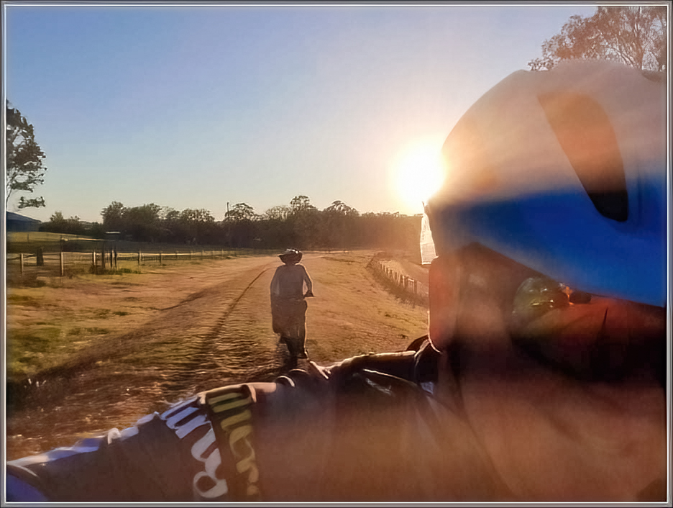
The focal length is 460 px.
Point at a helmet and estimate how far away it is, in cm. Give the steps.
Position in the image: (564, 179)
Opposite edges: (447, 138), (665, 216)
Apparent span = sqrt((665 - 447)^2 + (216 - 138)^2) = 232 px
Actual span: about 16.0 cm
Depth = focal length * actual span / apparent span = 460 * 16.0 / 232 = 31.7 cm
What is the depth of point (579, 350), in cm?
33.6
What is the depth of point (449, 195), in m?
0.347
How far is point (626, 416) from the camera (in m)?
0.333
